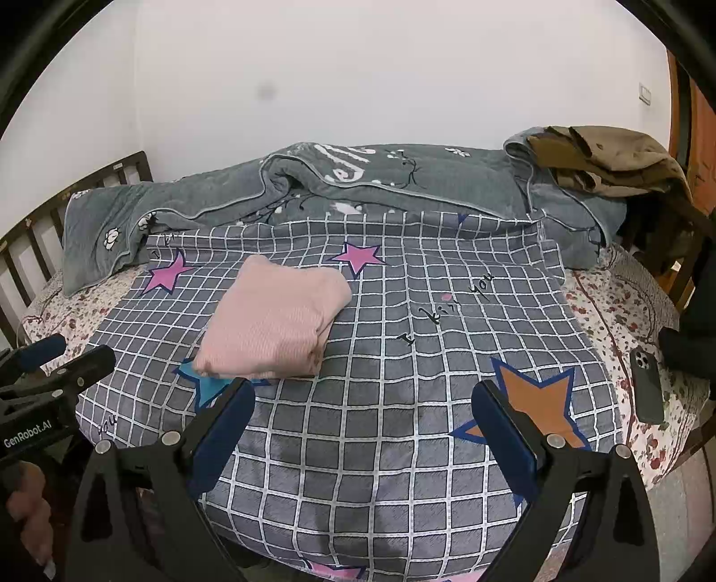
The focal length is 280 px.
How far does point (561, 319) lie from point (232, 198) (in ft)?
2.57

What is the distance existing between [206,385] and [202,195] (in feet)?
1.85

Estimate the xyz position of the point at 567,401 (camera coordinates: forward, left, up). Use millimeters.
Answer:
(269, -264, -126)

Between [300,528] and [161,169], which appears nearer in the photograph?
[300,528]

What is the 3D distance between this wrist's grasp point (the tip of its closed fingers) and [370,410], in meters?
0.19

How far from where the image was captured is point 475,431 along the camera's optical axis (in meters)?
0.27

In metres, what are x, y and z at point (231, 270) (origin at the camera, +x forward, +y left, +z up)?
(0.560, 0.292, 0.075)

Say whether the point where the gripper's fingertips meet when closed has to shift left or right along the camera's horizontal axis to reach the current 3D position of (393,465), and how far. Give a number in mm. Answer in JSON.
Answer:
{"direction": "right", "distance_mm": 31}

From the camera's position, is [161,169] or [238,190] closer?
[238,190]

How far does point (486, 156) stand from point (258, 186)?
688mm

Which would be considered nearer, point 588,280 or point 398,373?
point 398,373

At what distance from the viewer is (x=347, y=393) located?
1.044 ft

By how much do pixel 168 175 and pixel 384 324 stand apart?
124.8 centimetres

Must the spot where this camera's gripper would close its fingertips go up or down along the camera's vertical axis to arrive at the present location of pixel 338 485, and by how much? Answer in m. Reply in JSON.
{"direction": "down", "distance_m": 0.157}

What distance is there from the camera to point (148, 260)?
2.033ft

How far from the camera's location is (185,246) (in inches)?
23.16

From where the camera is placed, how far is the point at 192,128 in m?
0.81

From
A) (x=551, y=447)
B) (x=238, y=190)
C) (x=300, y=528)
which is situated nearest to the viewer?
(x=551, y=447)

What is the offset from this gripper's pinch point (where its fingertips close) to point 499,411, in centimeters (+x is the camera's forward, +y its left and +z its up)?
(-4.4, -4.8, -0.2)

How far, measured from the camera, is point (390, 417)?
0.29 m

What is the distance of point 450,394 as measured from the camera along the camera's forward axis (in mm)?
304

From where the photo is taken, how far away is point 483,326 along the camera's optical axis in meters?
0.40

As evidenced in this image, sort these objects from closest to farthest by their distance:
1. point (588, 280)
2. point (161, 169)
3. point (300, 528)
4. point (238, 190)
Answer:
point (300, 528) < point (588, 280) < point (238, 190) < point (161, 169)

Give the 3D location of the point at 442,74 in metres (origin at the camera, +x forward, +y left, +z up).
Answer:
(0.644, -0.262, 0.759)

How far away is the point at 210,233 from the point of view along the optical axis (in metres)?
0.59

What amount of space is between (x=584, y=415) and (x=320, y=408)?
343mm

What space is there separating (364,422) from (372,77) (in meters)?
0.97
